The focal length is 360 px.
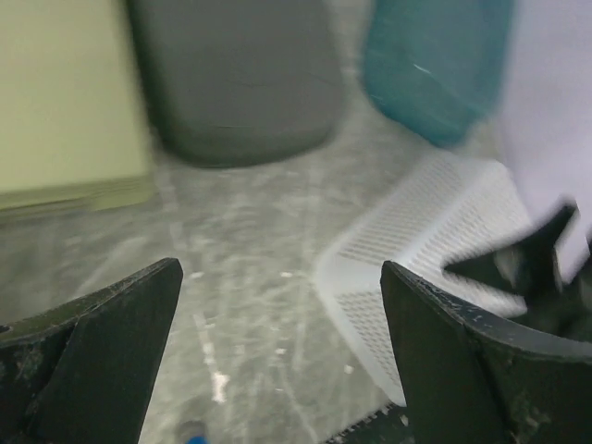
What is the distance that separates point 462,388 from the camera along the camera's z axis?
0.09m

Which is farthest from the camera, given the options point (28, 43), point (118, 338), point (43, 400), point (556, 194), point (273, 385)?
point (556, 194)

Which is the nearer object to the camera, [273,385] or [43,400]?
[43,400]

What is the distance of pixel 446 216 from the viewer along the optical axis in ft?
1.51

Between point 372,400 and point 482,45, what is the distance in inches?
22.60

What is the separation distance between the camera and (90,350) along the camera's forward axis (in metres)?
0.09

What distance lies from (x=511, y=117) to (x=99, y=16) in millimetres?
704

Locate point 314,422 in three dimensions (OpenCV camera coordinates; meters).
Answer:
(0.024, 0.254, 0.461)

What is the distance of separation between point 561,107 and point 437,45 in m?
0.28

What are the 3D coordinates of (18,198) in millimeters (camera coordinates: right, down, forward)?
(-231, -22, 298)

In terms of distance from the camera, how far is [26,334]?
0.08 metres

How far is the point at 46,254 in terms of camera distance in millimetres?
351

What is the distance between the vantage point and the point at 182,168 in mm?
415

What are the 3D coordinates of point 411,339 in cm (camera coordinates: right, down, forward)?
(3.8, 3.8, 11.9)

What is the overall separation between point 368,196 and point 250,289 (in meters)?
0.22

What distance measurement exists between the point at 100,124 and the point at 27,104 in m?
0.05

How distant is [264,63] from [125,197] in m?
0.21

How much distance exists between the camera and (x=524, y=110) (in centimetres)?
67.4

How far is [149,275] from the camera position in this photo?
4.93 inches

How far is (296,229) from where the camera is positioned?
1.552 feet

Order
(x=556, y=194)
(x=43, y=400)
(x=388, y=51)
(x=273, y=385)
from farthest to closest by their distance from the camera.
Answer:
1. (x=556, y=194)
2. (x=388, y=51)
3. (x=273, y=385)
4. (x=43, y=400)

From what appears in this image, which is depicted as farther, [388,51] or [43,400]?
[388,51]
